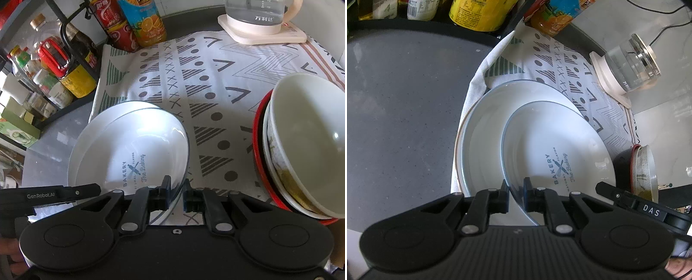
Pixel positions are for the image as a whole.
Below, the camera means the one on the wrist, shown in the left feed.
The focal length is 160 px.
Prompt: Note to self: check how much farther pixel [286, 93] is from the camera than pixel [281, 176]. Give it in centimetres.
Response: Just about 2.3 centimetres.

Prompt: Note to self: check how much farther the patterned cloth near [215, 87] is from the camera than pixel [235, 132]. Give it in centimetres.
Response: Just about 4.2 centimetres.

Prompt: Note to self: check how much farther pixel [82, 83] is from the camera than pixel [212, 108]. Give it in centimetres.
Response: Just about 4.7 centimetres.

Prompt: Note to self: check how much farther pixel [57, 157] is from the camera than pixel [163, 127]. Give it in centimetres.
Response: Just about 13.6 centimetres.

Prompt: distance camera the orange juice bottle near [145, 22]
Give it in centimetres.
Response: Approximately 30.6 centimetres.

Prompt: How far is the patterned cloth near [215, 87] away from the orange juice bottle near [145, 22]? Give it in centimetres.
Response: Close to 24.5 centimetres.

